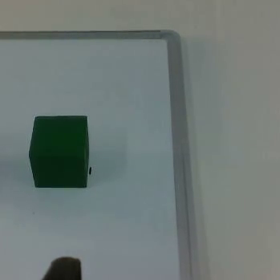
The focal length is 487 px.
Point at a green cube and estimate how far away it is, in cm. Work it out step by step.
Location: (60, 152)
Opposite edges: (58, 116), (58, 187)
Size in pixels = 187 − 116 = 71 px
Physical size ≈ 6.6 cm
Distance from the camera = focal length × physical size / size in pixels = 487 × 6.6 / 71 = 45.3 cm
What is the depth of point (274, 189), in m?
0.452
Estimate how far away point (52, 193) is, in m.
0.457
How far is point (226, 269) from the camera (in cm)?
40.3
